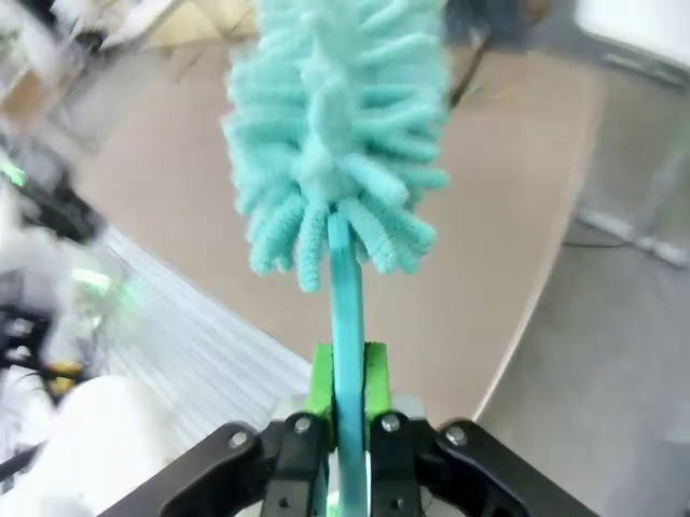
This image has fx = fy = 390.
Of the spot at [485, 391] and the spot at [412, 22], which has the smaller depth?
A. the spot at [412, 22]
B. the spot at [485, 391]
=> A
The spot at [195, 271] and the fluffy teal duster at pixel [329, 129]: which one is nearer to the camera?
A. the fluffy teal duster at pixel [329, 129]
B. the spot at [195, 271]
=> A
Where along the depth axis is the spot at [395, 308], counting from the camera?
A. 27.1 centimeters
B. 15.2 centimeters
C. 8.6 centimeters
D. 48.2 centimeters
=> D
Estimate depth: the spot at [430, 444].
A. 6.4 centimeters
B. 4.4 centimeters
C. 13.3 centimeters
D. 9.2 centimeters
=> D
